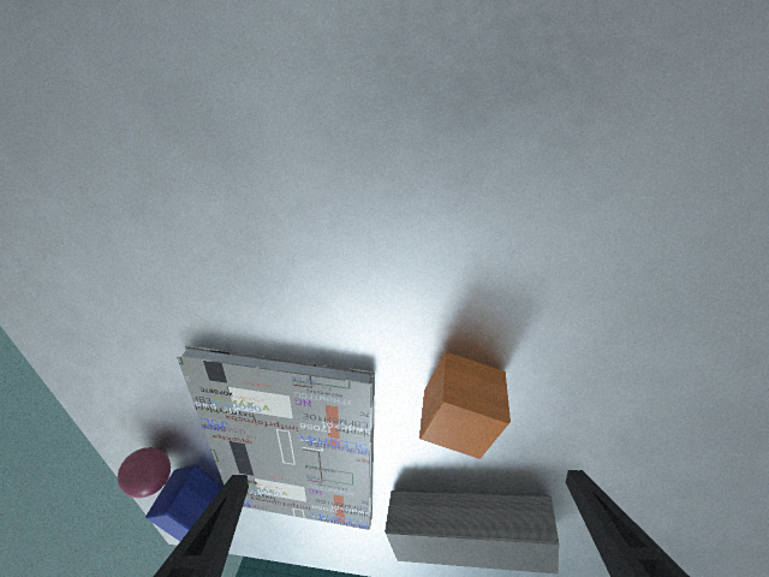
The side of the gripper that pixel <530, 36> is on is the right.
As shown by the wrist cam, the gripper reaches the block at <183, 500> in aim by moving down.
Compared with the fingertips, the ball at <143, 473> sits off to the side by 21.5 centimetres left.
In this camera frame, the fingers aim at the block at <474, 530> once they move down.
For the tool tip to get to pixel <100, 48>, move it 13.6 centimetres left, 13.0 centimetres up and 13.0 centimetres forward.
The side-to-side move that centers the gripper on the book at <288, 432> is 7.8 centimetres left.
